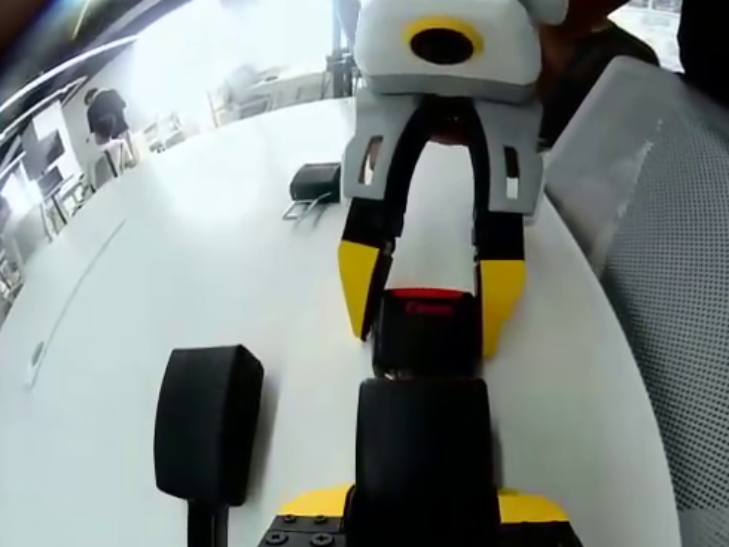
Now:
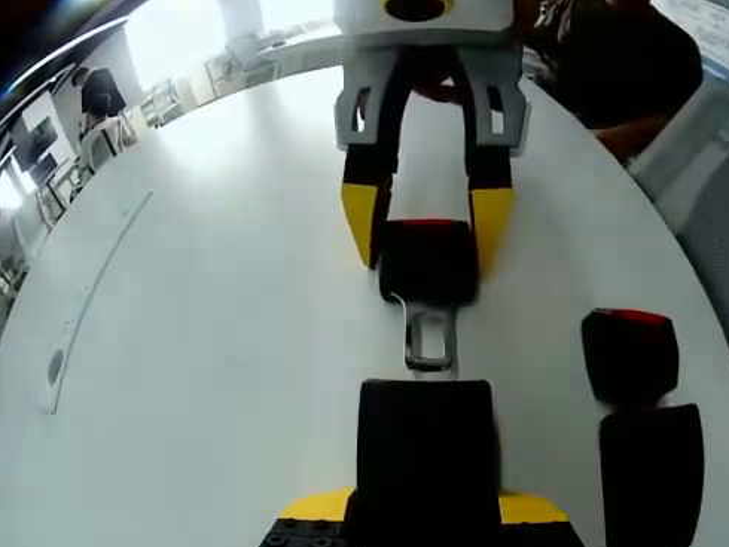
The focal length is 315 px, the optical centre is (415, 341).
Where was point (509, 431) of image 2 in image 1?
[292, 398]
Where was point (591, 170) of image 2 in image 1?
hidden
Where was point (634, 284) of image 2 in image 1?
hidden
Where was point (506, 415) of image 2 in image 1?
[293, 384]
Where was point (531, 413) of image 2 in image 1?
[317, 386]
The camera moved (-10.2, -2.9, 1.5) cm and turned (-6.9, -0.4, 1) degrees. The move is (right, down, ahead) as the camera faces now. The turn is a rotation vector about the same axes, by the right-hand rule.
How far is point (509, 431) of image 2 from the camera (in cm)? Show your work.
In image 1: (292, 398)
Lens distortion: too large to triangulate
Depth ≈ 13.4 cm
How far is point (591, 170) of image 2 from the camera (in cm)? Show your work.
In image 1: hidden, so can't triangulate
Depth ≈ 23.8 cm
